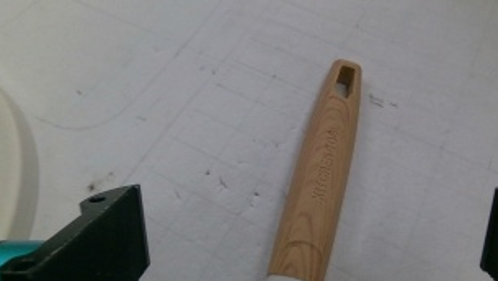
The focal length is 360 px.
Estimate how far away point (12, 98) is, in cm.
17.9
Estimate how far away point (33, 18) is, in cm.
20.9
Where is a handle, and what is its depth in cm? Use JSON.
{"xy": [304, 240], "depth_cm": 13.4}
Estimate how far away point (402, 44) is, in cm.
21.2
